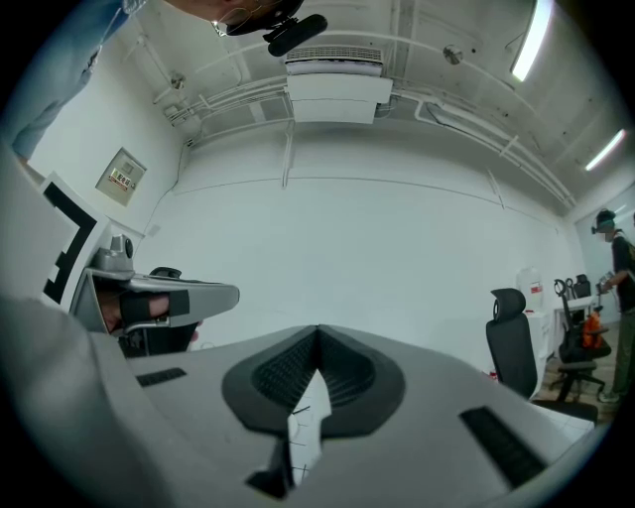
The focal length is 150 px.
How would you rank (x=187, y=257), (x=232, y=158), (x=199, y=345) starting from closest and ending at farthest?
(x=199, y=345), (x=187, y=257), (x=232, y=158)

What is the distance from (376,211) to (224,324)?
4.885ft

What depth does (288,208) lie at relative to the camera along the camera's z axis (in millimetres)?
1249

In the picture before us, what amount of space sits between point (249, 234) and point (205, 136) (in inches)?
87.89

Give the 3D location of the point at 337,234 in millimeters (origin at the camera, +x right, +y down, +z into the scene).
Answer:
(153, -126, 1110)

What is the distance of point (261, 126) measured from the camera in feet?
5.544

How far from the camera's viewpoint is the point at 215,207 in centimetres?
139.2

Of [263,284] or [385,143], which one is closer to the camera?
[263,284]

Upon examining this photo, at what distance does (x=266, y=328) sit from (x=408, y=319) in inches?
37.68

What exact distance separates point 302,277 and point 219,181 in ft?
5.078

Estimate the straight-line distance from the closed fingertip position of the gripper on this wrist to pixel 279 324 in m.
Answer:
0.982

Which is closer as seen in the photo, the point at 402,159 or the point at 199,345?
the point at 199,345

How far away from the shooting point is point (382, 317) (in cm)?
87.3

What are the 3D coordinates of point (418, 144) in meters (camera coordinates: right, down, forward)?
(1.226, -1.304, 1.388)

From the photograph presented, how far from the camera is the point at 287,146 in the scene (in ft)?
4.966

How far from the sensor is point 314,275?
3.371ft

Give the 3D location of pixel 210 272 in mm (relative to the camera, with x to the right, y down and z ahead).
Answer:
(-937, 185, 1150)

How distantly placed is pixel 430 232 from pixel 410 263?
33.6cm

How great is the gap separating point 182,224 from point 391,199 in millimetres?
2249

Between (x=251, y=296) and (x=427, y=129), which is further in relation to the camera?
(x=427, y=129)

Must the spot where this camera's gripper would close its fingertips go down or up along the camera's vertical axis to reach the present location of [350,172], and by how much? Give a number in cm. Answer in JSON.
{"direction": "up", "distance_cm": 80.9}

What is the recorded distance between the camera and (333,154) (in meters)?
1.434

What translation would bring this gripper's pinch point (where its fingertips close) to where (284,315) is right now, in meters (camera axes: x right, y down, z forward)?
(-0.218, 0.380, 0.854)

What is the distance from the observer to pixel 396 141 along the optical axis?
1.429 meters

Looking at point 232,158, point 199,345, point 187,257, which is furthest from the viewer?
point 232,158

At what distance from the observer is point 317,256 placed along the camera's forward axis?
3.512 feet

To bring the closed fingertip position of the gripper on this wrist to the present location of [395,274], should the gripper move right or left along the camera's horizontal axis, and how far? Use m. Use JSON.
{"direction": "right", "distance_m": 0.542}
